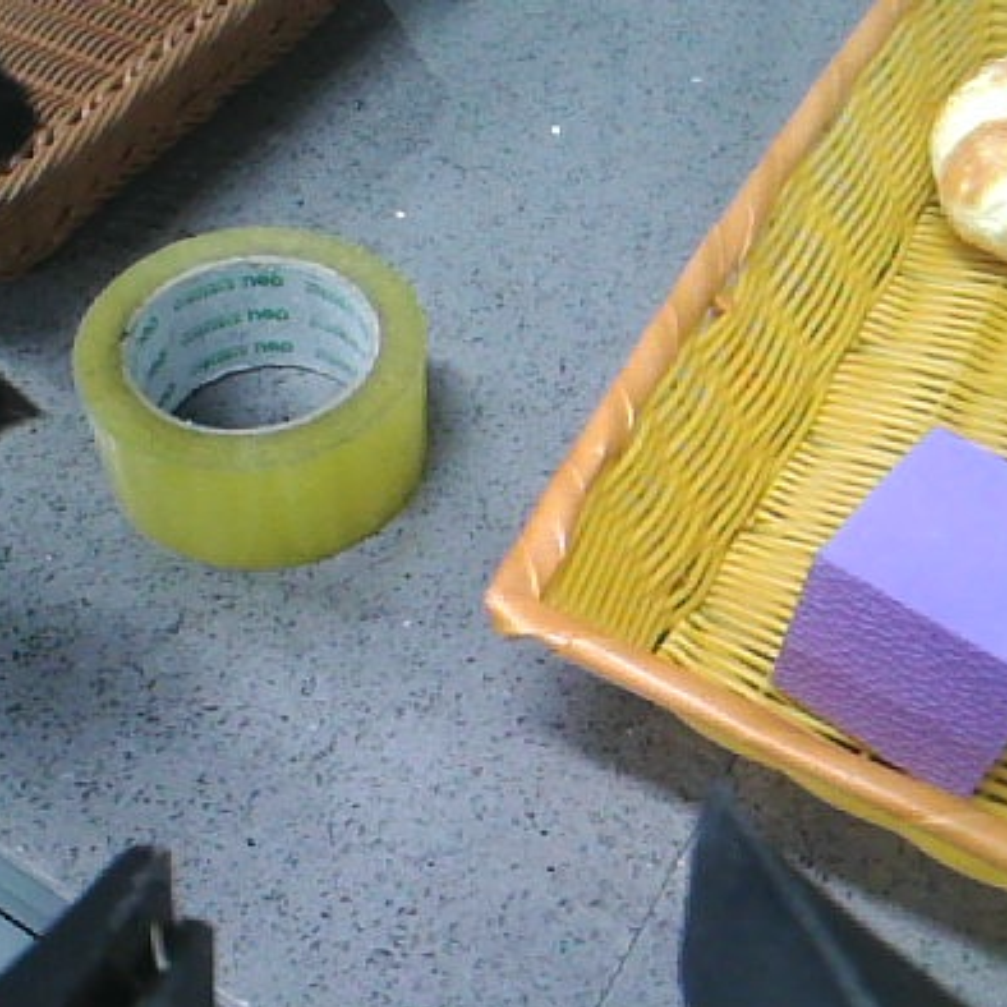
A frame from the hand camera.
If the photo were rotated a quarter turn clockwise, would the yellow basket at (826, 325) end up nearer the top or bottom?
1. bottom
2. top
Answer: 1
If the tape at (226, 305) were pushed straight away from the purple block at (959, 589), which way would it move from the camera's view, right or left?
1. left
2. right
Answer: 1
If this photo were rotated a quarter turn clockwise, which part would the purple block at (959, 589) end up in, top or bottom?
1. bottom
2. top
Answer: 1
